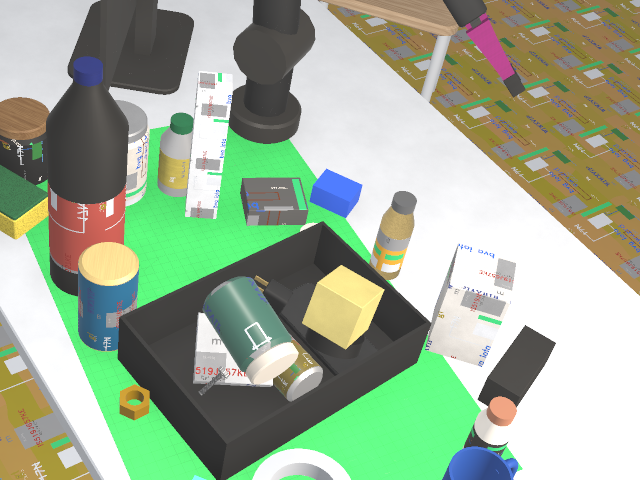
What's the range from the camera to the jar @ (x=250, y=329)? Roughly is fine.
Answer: 1.1m.
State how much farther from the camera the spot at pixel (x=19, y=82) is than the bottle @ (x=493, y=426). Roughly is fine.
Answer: 0.4m.
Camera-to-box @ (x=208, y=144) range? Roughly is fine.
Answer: 1.3m.
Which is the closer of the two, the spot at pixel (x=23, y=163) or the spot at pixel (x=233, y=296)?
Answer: The spot at pixel (x=233, y=296).
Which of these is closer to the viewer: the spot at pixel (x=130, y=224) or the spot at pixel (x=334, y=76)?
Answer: The spot at pixel (x=130, y=224).
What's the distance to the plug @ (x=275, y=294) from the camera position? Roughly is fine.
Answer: 1.2m.
